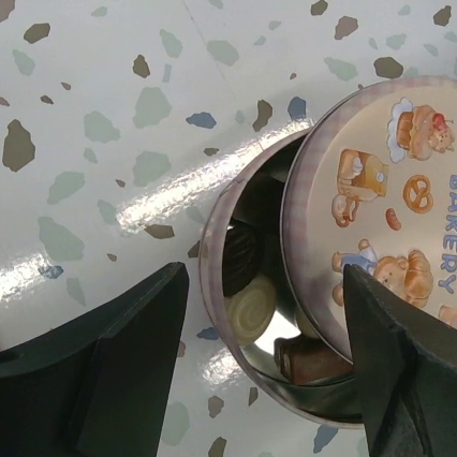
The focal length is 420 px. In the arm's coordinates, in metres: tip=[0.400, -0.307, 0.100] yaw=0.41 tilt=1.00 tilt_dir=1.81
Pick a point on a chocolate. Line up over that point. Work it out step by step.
Chocolate: pixel (305, 359)
Going straight down, the gripper lands at: (239, 269)
Gap right in the image ≈ 0.032 m
Gap up in the image ≈ -0.043 m
Image right, in the arm's axes = (cos(yaw), sin(yaw)) = (cos(0.41), sin(0.41)) = (0.917, 0.399)
Image up, in the arm's axes = (-sin(yaw), cos(yaw)) = (-0.399, 0.917)
Move = gap right · image right + gap up · image up = 0.032 · (0.917, 0.399) + (-0.043) · (-0.399, 0.917) = (0.047, -0.027) m
New position = tip + move = (0.400, -0.307) + (0.047, -0.027) = (0.447, -0.334) m
Length of the move = √(0.047² + (-0.027)²) = 0.054 m
Lined up before moving (within 0.02 m)? 0.054 ≥ 0.02, so no
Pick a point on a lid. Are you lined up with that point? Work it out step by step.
Lid: pixel (410, 178)
Going straight down, the gripper lands at: (239, 269)
Gap right in the image ≈ 0.062 m
Gap up in the image ≈ 0.037 m
Image right, in the arm's axes = (cos(yaw), sin(yaw)) = (cos(0.41), sin(0.41)) = (0.917, 0.399)
Image up, in the arm's axes = (-sin(yaw), cos(yaw)) = (-0.399, 0.917)
Move = gap right · image right + gap up · image up = 0.062 · (0.917, 0.399) + 0.037 · (-0.399, 0.917) = (0.042, 0.059) m
New position = tip + move = (0.400, -0.307) + (0.042, 0.059) = (0.442, -0.248) m
Length of the move = √(0.042² + 0.059²) = 0.072 m
Lined up (within 0.02 m)? 0.072 ≥ 0.02, so no
